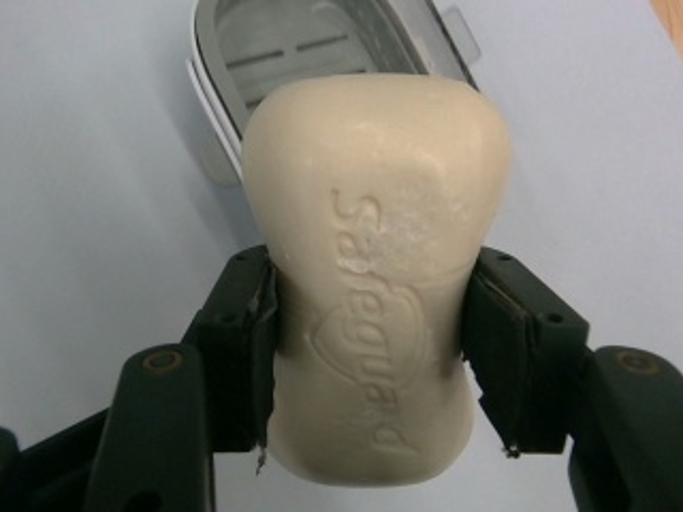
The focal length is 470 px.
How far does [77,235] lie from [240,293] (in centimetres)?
14.4

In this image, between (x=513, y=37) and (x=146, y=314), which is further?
(x=513, y=37)

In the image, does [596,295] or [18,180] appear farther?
[596,295]

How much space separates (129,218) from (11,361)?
7.3 cm

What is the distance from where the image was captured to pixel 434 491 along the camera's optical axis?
0.681 feet

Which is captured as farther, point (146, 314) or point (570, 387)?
point (146, 314)

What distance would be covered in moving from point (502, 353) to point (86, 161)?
0.185 m

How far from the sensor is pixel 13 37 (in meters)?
0.192

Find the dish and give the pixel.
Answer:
[306,54]

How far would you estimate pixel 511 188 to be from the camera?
0.228 metres

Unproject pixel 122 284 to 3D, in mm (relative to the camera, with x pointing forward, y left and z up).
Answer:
(191, 92, -12)

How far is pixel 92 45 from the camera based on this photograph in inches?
7.76

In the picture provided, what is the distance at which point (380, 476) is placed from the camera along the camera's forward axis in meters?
0.095

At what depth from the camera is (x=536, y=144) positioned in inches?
9.17

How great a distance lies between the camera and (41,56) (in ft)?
0.634

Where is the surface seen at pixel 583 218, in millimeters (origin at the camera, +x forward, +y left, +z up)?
(233, -121, 19)

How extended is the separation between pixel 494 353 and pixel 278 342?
0.134ft

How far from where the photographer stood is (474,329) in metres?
0.090
